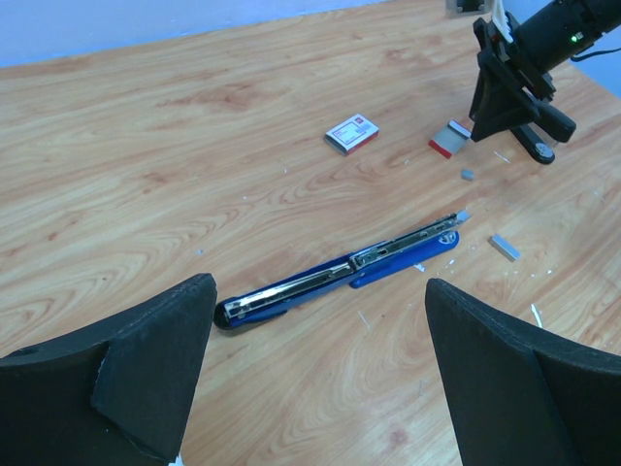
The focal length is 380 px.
true distance point (573, 117) to point (272, 70) - 51.7 cm
point (545, 258) depth (from camera) - 45.7 cm
distance to point (573, 117) minus distance to point (146, 121) - 18.8 cm
point (252, 64) vs point (522, 89) closest - point (522, 89)
point (272, 70)/point (206, 143) farther from lens - point (272, 70)
3D dist point (545, 258) to point (522, 89) - 20.1 cm
